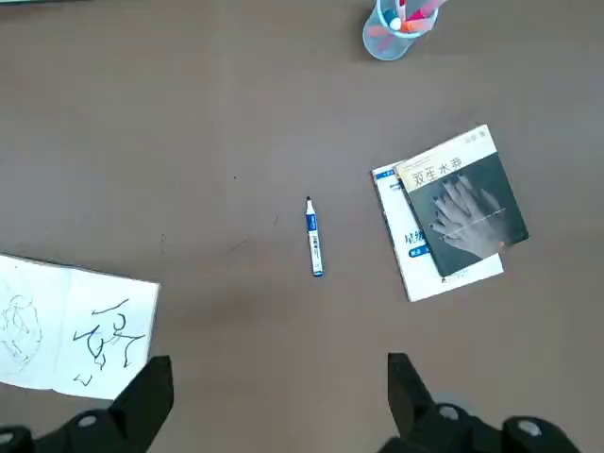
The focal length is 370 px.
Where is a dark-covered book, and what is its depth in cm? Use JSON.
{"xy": [462, 200], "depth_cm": 61.0}
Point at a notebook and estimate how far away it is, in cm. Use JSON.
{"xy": [76, 326], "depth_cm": 60.9}
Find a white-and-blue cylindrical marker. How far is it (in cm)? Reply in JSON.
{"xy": [311, 216], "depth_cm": 62.0}
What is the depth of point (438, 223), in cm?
61.3
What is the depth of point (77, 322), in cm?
60.9
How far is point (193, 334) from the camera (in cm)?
63.1
